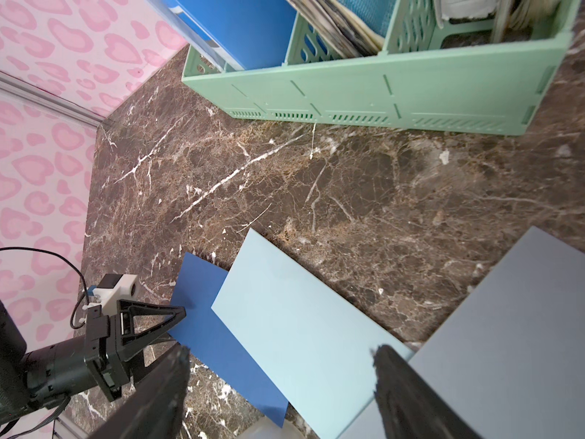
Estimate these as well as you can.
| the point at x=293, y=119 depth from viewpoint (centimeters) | 29.8 |
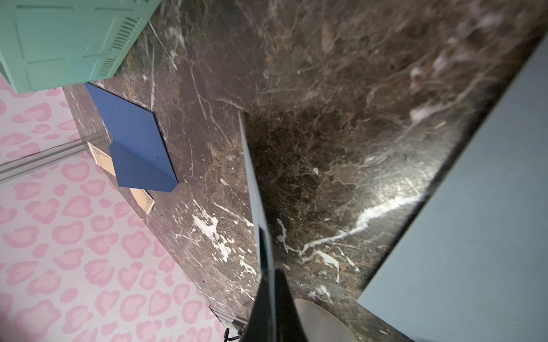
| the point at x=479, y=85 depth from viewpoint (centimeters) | 7.4 |
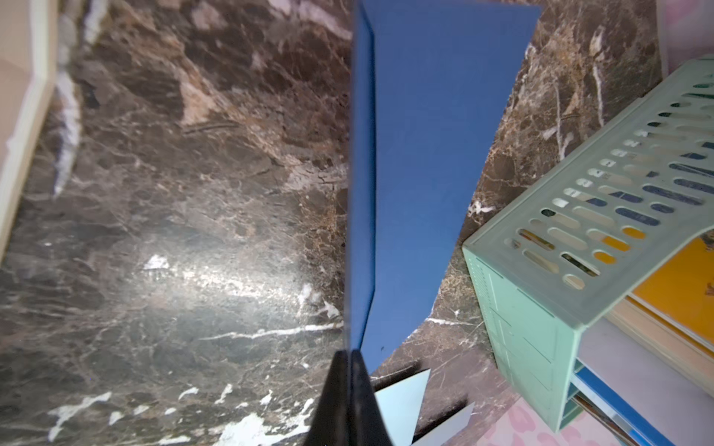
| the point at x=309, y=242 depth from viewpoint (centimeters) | 15.2 |
